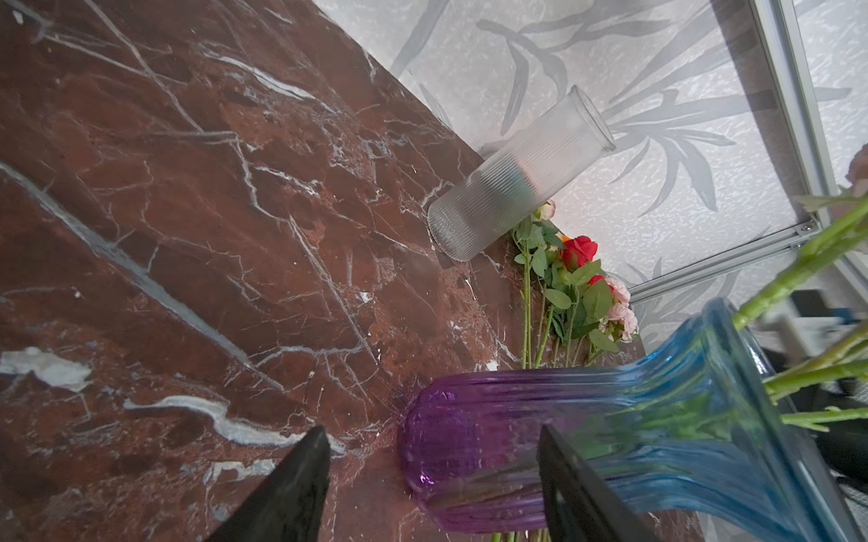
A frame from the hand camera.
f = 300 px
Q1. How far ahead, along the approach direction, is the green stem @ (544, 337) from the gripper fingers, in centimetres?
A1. approx. 28.9 centimetres

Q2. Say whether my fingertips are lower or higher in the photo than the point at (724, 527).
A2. higher

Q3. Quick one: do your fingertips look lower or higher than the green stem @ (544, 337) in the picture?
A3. lower

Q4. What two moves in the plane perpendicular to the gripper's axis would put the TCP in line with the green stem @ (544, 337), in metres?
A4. right 0.165 metres, down 0.191 metres

